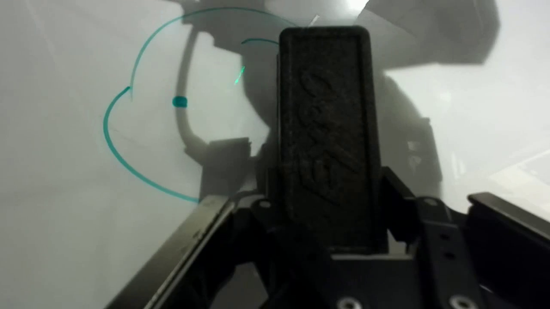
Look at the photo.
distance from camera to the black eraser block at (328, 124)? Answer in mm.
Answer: 152 millimetres
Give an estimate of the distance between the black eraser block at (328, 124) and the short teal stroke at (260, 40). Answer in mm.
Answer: 119 millimetres
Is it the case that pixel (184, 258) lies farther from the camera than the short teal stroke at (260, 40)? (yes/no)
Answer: No
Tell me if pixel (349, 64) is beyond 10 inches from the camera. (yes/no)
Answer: No
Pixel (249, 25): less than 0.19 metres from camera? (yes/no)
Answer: No
